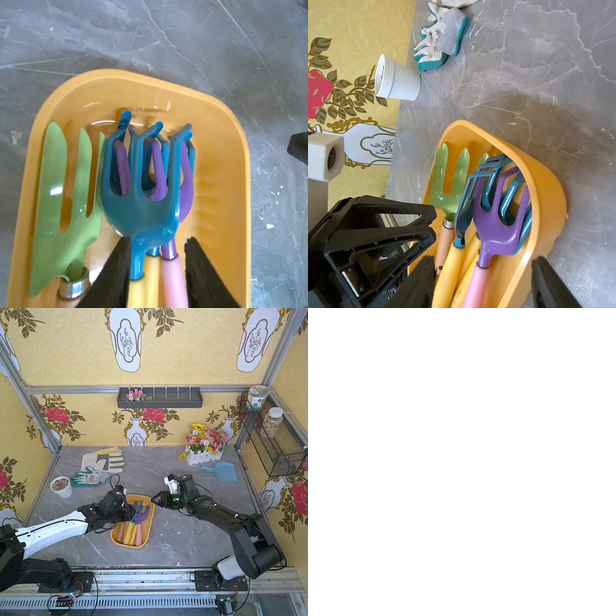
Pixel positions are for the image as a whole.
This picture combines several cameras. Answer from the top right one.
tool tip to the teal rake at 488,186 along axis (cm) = 11.8
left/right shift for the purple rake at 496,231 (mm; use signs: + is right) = 16
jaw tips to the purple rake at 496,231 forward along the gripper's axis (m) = 0.085
